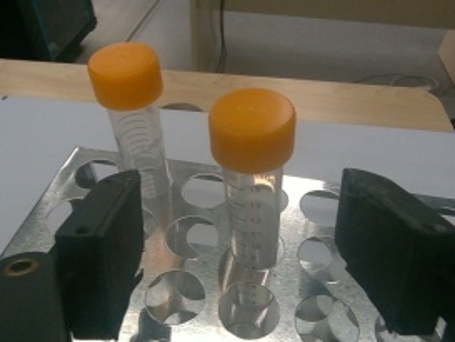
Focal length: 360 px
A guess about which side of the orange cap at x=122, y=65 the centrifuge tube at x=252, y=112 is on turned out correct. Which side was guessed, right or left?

right

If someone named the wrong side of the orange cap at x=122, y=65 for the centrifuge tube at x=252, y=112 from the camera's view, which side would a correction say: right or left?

right

